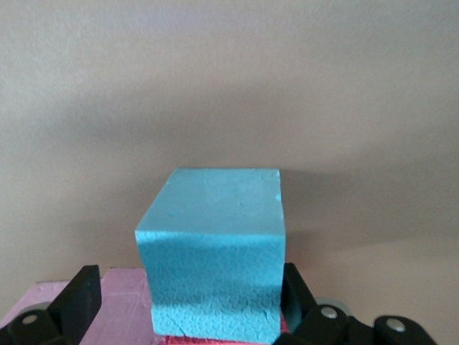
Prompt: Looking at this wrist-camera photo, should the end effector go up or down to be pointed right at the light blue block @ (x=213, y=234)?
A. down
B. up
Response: B

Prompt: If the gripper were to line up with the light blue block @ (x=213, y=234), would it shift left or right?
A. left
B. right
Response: B

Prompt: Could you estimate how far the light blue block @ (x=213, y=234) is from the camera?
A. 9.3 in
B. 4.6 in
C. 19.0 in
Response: B

